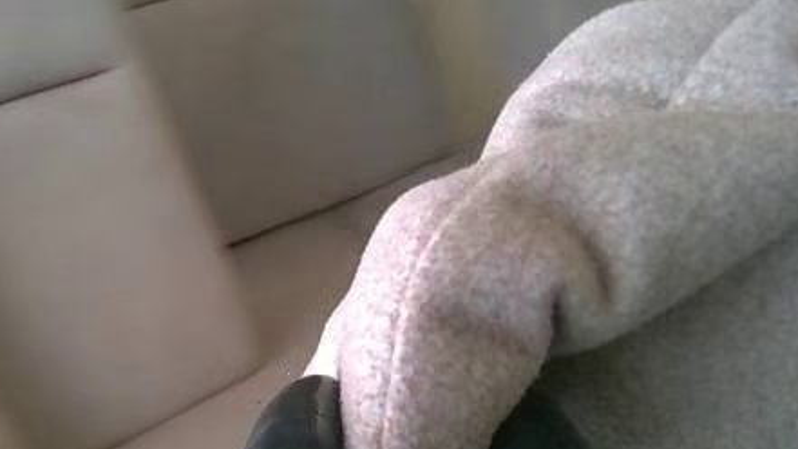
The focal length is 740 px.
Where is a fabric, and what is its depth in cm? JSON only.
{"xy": [51, 203], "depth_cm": 82.7}
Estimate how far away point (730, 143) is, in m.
0.075
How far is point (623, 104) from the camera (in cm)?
9.6
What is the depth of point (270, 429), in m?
0.074
